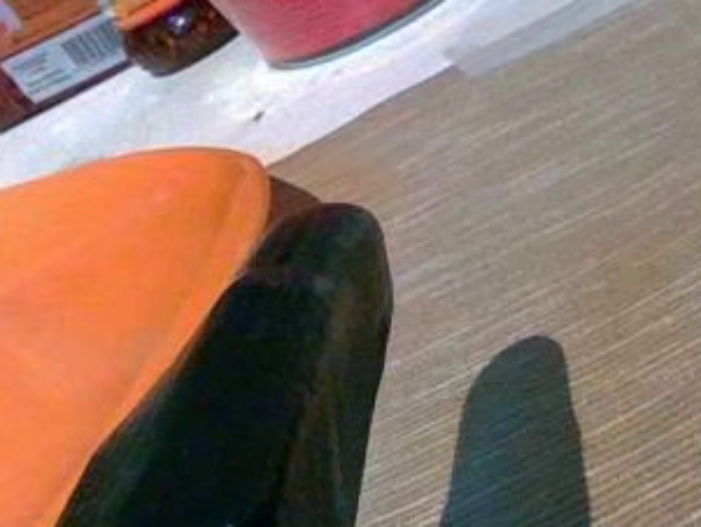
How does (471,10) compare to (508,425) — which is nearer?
(508,425)

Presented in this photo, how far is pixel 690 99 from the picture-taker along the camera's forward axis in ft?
0.54

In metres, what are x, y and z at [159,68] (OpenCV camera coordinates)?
(-0.079, -0.083, 0.408)

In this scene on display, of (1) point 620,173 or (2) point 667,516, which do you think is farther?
(1) point 620,173

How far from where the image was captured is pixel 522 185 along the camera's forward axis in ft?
0.57

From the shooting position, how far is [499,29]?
0.25m

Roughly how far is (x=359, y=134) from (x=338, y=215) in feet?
0.44

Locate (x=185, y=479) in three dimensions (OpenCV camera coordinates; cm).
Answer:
(-1.1, 1.4, 6.7)

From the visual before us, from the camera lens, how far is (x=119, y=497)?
0.07 m

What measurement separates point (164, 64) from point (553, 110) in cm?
25.1

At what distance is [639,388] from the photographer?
0.12 metres

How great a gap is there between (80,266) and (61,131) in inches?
7.15

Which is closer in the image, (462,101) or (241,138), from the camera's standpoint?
(462,101)

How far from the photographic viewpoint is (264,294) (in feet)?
0.27

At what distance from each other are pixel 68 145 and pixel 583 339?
12.39 inches

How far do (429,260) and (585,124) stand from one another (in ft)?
0.14

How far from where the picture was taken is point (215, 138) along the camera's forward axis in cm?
30.8

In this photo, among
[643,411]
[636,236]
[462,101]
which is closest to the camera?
[643,411]

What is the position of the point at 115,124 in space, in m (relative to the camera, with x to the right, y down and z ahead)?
(-0.092, -0.056, 0.392)

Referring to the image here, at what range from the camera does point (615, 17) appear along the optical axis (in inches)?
8.18

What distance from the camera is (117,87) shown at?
44.3cm

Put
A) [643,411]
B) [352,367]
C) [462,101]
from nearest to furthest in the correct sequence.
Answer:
[352,367] → [643,411] → [462,101]
